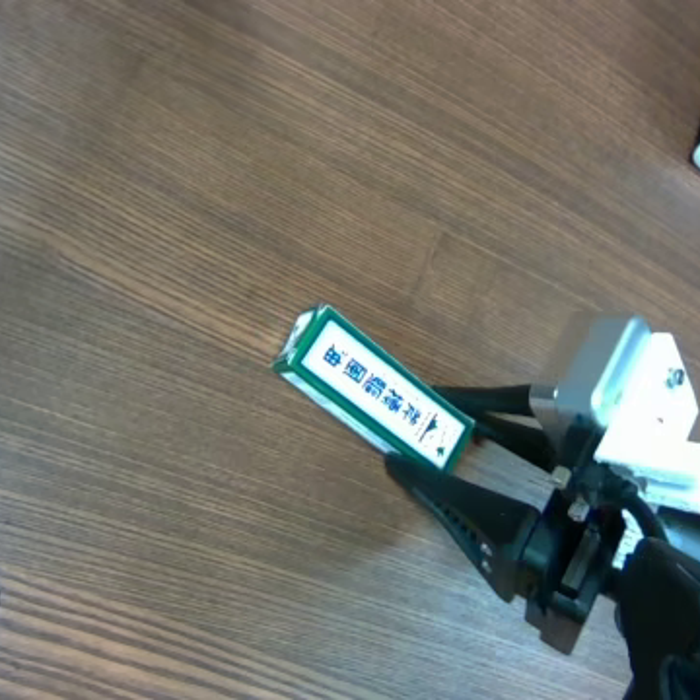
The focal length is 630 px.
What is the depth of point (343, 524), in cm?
30.0
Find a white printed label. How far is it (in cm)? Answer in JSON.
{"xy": [341, 360], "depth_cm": 27.3}
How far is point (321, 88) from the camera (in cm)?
30.5
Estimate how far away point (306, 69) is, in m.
0.30
